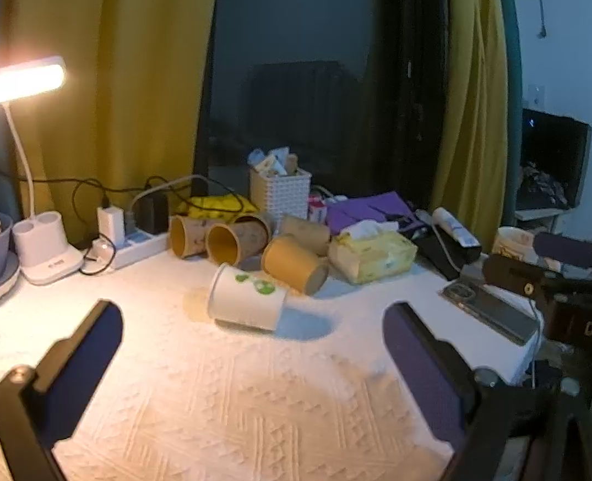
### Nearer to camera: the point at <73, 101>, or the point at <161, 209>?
That would be the point at <73, 101>.

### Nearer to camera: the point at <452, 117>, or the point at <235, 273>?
That would be the point at <235, 273>.

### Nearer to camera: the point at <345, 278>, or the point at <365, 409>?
That would be the point at <365, 409>.

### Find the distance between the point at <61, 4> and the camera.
The depth is 30.8 cm.

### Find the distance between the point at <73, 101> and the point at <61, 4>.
16.3 cm or so.

